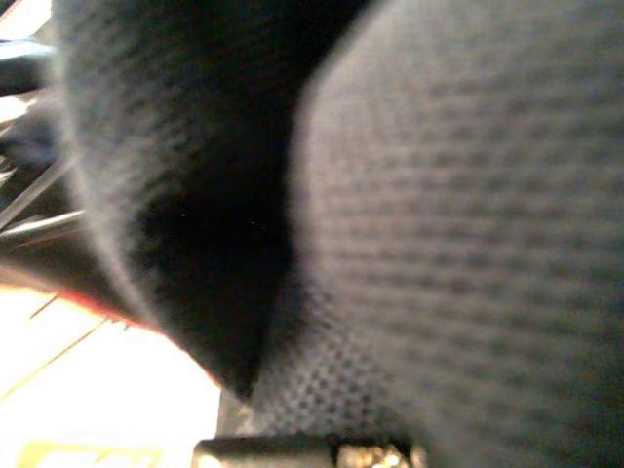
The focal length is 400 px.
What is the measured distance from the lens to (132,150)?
6.5 cm

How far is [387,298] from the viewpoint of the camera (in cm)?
5.6

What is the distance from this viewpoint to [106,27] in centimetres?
6.1

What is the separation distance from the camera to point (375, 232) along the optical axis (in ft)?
0.26

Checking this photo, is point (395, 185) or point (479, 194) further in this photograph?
point (395, 185)

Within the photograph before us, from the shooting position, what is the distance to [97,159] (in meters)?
0.07

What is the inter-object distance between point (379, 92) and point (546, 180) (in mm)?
25

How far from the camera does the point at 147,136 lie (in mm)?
64

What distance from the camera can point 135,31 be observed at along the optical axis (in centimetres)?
6.2

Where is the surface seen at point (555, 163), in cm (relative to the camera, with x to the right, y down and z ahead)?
(2.8, -0.8, 4.6)

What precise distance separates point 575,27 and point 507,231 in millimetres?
26

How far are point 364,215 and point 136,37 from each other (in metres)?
0.05

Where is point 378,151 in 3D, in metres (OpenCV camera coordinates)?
(0.013, -0.016, 0.079)

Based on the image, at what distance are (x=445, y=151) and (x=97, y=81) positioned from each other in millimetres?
55

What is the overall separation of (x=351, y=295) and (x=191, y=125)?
38 millimetres

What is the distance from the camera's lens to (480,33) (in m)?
0.05

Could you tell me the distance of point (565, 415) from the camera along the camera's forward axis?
46 mm

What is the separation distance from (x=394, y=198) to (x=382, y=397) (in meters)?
0.04

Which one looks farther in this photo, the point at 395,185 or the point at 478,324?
the point at 395,185

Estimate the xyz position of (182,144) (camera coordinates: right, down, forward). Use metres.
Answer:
(-0.021, -0.014, 0.064)
